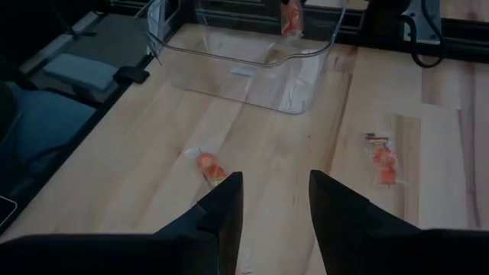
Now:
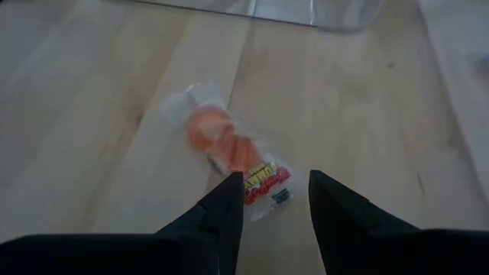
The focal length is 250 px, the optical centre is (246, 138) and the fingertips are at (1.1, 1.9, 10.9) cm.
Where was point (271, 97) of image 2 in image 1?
[239, 150]
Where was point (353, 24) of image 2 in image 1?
[297, 110]
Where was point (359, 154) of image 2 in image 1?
[269, 183]
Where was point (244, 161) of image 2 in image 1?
[218, 177]
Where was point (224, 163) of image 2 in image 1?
[209, 177]
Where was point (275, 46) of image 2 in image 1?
[250, 121]
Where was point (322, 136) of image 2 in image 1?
[255, 172]
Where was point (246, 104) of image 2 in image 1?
[225, 152]
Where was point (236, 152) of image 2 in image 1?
[214, 174]
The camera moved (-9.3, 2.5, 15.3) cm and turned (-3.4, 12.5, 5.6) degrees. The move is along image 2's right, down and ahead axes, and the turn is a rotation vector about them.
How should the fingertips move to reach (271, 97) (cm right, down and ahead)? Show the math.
Same point in image 1: (239, 150)
Lens distortion: small
Corrected for the turn = (239, 150) rotated by (3.4, -12.5, -5.6) degrees = (184, 139)
Shift in x = 184 - 271 = -87 px
Pixels from centre = 184 - 246 = -62 px
Depth = (focal length * move right - pixels from centre * move ahead) / shift = (250 * (-9.3) - (-62) * 15.3) / (-87) = (-2325 - (-948.6)) / (-87) = -1376.4 / (-87) = 15.8 cm
Right of the camera = (x - centre x) * depth / focal length = (271 - 246) * 15.8 / 250 = 1.6 cm
Down from the camera = (y - centre y) * depth / focal length = (97 - 138) * 15.8 / 250 = -2.6 cm
Offset = (right, down, depth) - fingertips = (1.6, -2.6, 15.8) - (1.1, 1.9, 10.9) = (0.5, -4.5, 4.9) cm
Between the fingers? no
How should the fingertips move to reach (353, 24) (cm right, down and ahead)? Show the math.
Same point in image 1: (297, 110)
Lens distortion: small
Corrected for the turn = (297, 110) rotated by (3.4, -12.5, -5.6) degrees = (238, 93)
Shift in x = 238 - 353 = -115 px
Pixels from centre = 238 - 246 = -8 px
Depth = (focal length * move right - pixels from centre * move ahead) / shift = (250 * (-9.3) - (-8) * 15.3) / (-115) = (-2325 - (-122.4)) / (-115) = -2202.6 / (-115) = 19.2 cm
Right of the camera = (x - centre x) * depth / focal length = (353 - 246) * 19.2 / 250 = 8.2 cm
Down from the camera = (y - centre y) * depth / focal length = (24 - 138) * 19.2 / 250 = -8.8 cm
Offset = (right, down, depth) - fingertips = (8.2, -8.8, 19.2) - (1.1, 1.9, 10.9) = (7.1, -10.7, 8.3) cm
Between the fingers? no
